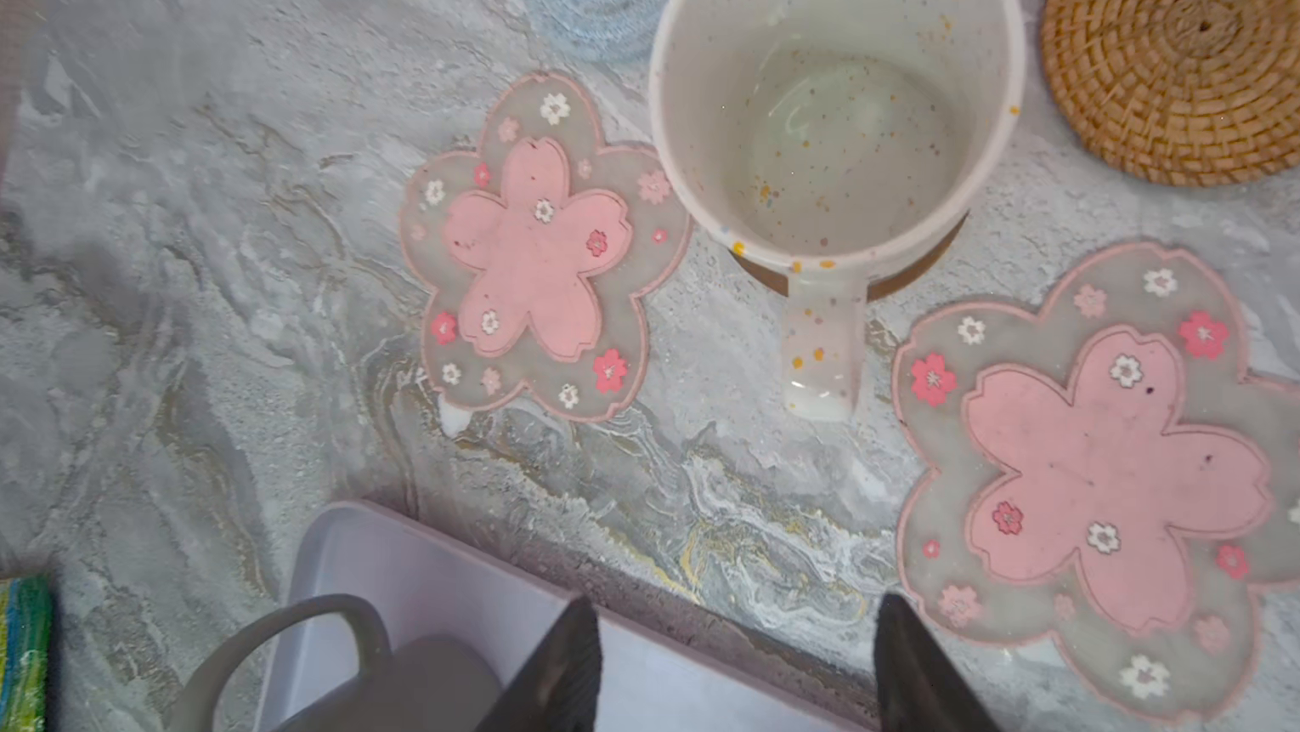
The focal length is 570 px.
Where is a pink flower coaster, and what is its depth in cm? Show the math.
Pixel: (1138, 486)
Opposite edges: (970, 639), (1239, 312)
Size in the image = sqrt((1239 - 970)^2 + (639 - 312)^2) = 423 px
Real size ≈ 14.6 cm
Distance from the camera = focal length * real size / size in the image = 570 * 14.6 / 423 = 19.7 cm
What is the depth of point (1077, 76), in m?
0.211
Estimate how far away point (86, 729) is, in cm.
33.8
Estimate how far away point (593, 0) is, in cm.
26.3
